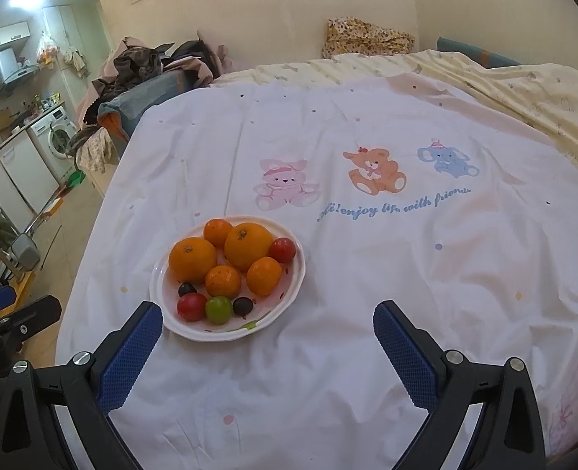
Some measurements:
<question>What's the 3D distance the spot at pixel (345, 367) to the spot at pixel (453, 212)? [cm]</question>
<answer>27 cm.</answer>
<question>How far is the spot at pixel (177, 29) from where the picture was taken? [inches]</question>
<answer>44 in.</answer>
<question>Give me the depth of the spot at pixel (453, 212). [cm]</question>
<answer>33 cm.</answer>
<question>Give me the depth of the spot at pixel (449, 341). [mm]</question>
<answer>210 mm.</answer>
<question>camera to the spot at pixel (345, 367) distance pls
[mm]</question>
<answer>219 mm.</answer>
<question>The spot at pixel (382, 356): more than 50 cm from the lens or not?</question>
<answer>No.</answer>
